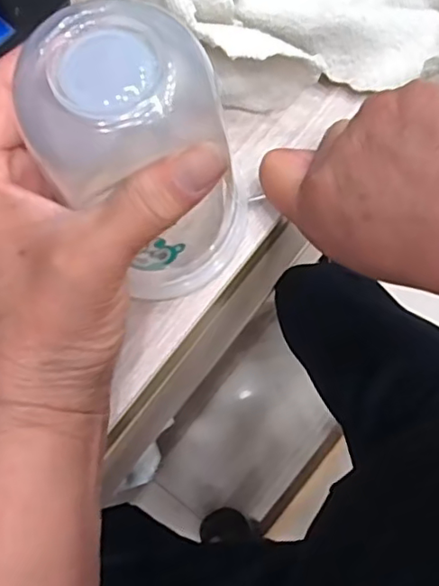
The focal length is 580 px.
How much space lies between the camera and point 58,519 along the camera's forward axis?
0.210 meters

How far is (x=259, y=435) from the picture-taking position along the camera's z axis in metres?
1.148

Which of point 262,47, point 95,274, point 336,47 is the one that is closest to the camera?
point 95,274

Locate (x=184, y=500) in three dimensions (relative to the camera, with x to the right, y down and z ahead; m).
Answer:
(-0.066, 0.391, 1.121)

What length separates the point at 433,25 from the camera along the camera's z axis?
28.4cm

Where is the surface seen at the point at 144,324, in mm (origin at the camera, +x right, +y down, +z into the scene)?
(-35, 14, 271)

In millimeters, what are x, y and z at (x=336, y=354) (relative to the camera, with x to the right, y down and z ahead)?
(118, 62, 583)

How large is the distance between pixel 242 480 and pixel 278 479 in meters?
0.071

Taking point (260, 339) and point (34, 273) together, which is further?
point (260, 339)

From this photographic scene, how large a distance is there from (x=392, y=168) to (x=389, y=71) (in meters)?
0.111

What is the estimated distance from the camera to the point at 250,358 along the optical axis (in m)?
1.159

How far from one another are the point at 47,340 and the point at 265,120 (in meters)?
0.160

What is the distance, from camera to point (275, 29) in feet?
0.856

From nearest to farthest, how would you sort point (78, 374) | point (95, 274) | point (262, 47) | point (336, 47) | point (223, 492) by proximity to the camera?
point (95, 274)
point (78, 374)
point (262, 47)
point (336, 47)
point (223, 492)

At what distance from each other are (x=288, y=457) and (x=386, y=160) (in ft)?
3.280

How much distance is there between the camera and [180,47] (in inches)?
7.15

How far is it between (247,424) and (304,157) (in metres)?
0.955

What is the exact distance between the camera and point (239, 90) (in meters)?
0.275

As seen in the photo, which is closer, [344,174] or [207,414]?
[344,174]

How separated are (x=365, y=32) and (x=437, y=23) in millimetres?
46

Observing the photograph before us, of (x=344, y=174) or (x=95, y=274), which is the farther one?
(x=344, y=174)

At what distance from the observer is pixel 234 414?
1160 millimetres

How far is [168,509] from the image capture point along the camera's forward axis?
1110 mm
